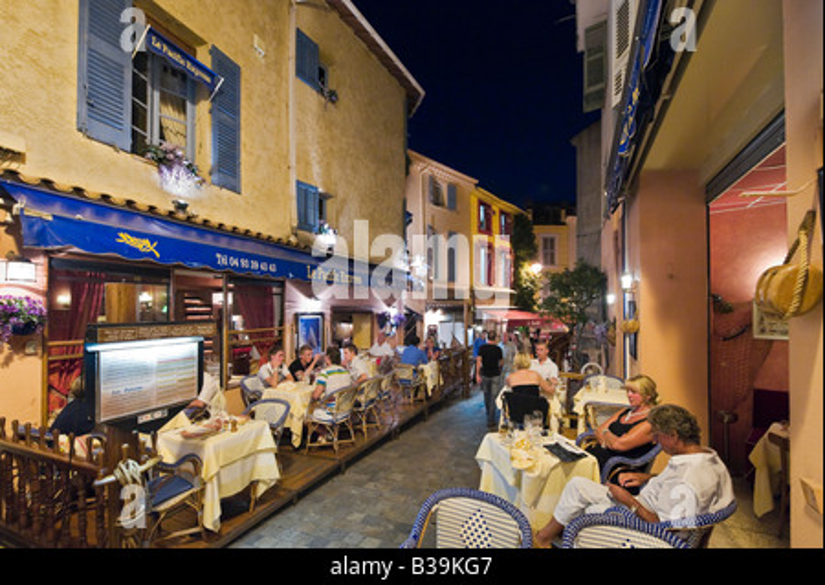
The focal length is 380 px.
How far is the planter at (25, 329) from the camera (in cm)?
394.2
